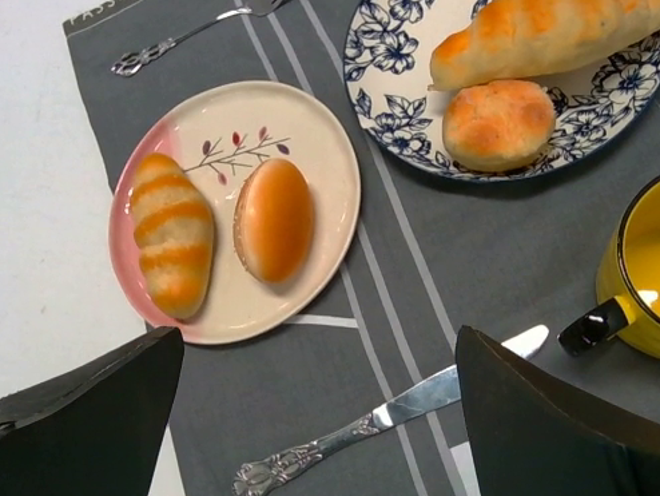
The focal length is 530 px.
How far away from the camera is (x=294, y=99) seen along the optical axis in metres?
0.42

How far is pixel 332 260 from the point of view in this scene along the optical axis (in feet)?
1.21

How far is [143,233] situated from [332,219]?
137 millimetres

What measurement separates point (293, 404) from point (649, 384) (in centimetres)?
22.0

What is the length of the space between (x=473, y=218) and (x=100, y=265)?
30.4 cm

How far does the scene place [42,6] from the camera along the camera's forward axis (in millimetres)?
561

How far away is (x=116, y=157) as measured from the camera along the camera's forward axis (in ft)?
1.53

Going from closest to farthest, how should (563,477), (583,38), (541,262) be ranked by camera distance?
1. (563,477)
2. (583,38)
3. (541,262)

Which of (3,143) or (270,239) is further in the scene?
(3,143)

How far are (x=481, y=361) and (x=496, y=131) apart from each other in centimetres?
22.3

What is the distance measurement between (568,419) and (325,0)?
433 mm

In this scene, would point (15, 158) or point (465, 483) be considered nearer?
point (465, 483)

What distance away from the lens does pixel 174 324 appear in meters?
0.39

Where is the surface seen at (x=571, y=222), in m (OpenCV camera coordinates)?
(0.153, -0.016, 0.330)

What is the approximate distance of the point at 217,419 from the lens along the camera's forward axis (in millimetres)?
367

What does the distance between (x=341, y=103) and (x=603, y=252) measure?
0.21 metres

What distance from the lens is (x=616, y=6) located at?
0.30 meters

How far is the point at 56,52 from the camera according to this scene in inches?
21.00

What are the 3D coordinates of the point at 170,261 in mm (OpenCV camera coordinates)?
(-113, 10, 373)

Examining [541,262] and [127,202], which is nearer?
[541,262]

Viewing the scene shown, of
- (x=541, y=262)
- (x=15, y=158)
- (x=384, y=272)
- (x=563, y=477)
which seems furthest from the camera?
(x=15, y=158)

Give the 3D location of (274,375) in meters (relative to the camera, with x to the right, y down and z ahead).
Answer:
(-0.039, 0.089, 0.362)

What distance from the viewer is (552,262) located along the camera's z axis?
1.071 ft
